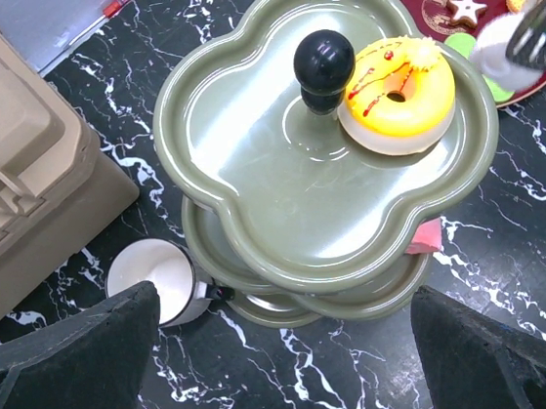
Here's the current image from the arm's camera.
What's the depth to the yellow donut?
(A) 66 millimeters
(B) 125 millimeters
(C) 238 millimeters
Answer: C
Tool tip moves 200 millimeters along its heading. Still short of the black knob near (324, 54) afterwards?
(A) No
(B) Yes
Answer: A
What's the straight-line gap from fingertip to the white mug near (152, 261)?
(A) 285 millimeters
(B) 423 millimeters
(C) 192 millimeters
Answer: A
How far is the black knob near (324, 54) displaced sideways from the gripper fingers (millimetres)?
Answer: 18 millimeters to the right
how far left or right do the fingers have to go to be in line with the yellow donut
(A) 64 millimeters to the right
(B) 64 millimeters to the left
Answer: A
